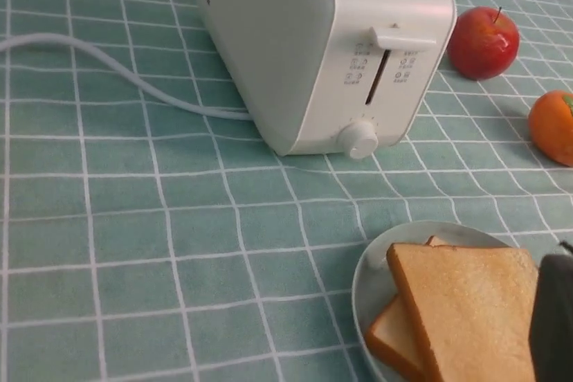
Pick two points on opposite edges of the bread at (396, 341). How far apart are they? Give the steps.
Physical span ≈ 2.8 cm
Opposite edges: (370, 351), (413, 336)
Span in pixels = √((413 - 370)² + (351 - 336)²) = 46 px
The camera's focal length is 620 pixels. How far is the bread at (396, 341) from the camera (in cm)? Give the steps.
Depth = focal length · physical span / span in pixels = 620 · 2.8 / 46 = 37.7 cm
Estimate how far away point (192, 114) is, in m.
0.515
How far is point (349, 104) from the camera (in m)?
0.468
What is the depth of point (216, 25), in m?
0.561
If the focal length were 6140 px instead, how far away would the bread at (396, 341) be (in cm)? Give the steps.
Depth = focal length · physical span / span in pixels = 6140 · 2.8 / 46 = 373.7 cm
